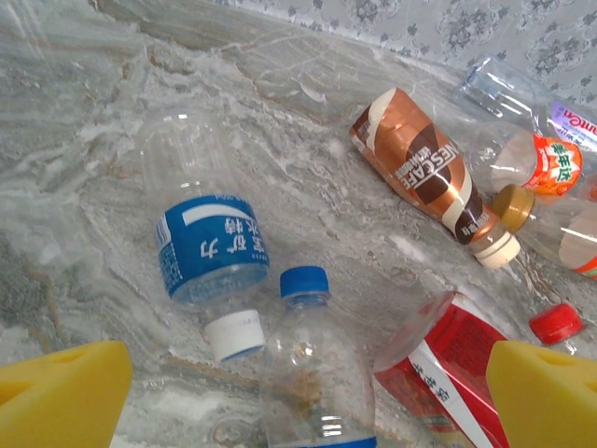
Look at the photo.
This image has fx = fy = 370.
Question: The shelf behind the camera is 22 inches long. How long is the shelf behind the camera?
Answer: 22 inches

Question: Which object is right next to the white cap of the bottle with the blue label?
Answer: A clear bottle with a blue cap is right next to it.

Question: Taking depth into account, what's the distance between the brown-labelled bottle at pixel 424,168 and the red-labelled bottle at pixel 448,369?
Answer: Between the brown-labelled bottle at pixel 424,168 and the red-labelled bottle at pixel 448,369, the distance is 14.9 centimeters.

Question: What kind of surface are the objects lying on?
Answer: They are lying on a grey, marble-patterned surface.

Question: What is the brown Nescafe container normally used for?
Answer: It is normally used for holding a coffee drink.

